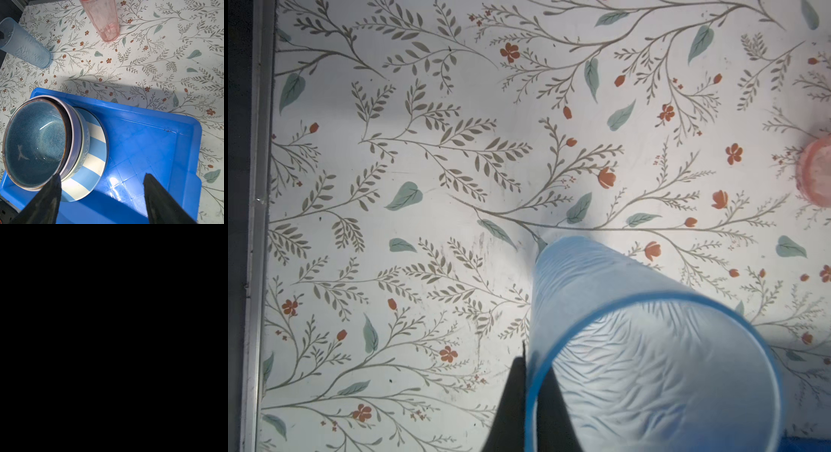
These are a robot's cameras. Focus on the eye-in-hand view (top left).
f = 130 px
**Question:** How far does the dark blue bowl at (35, 136) sit from the gripper fingertips?
**Answer:** 23.6cm

**Question:** Fingertips: closer than 10cm to the blue plastic bin at (153, 139)? (Y/N)
**Answer:** N

**Question:** Compared with the jaws, is the translucent blue tumbler at (23, 44) on the left or the right?
**Answer:** left

